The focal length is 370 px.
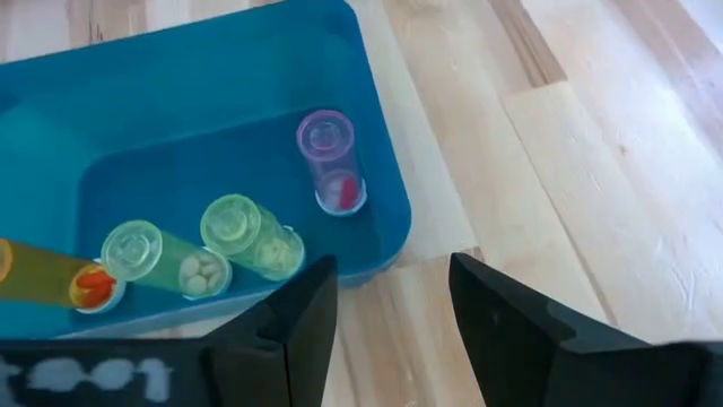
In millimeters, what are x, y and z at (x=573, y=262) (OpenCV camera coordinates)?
(101, 27, 175)

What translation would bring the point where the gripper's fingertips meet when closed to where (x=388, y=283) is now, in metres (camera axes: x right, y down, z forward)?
(0.001, 0.018, 0.068)

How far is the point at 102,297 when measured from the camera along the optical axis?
17.5 centimetres

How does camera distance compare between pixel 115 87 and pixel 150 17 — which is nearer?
pixel 115 87

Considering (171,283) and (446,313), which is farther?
(446,313)

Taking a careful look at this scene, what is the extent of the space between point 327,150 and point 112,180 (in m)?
0.14

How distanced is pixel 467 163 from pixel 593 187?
0.213 ft

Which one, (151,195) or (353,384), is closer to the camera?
(353,384)

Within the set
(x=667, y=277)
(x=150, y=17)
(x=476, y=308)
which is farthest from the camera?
(x=150, y=17)

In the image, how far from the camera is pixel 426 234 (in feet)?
0.61

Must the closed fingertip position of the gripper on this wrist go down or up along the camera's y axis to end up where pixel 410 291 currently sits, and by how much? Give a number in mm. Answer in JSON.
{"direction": "down", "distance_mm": 21}

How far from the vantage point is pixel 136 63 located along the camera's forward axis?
17.1 cm

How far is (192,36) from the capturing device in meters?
0.17

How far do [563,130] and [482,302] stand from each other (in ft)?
0.51

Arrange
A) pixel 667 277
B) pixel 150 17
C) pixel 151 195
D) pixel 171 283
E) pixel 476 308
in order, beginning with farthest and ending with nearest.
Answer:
1. pixel 150 17
2. pixel 151 195
3. pixel 667 277
4. pixel 171 283
5. pixel 476 308

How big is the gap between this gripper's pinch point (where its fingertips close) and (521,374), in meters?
0.05

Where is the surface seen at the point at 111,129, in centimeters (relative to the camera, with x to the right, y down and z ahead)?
(-14.2, -4.4, 20.3)

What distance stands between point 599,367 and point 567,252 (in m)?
0.14

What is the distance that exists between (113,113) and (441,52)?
188 mm

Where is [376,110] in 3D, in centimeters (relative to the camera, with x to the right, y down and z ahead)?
(0.5, -3.7, 13.9)

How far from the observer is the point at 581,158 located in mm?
192

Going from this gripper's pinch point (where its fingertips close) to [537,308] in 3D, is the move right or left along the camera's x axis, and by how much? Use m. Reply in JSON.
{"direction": "right", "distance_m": 0.024}

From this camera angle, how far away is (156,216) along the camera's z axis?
19.8 centimetres

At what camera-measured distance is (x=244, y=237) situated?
126 mm

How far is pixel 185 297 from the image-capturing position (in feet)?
0.59

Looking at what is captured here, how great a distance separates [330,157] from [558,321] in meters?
0.10

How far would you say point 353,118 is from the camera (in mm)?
209
